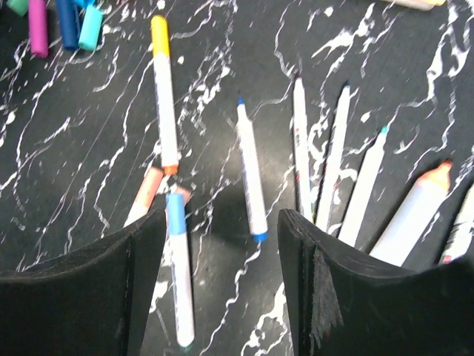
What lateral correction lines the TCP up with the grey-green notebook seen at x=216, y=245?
I don't see a grey-green notebook.

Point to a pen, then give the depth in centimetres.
x=251, y=169, 22.3 cm

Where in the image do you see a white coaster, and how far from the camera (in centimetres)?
I can't spot any white coaster.

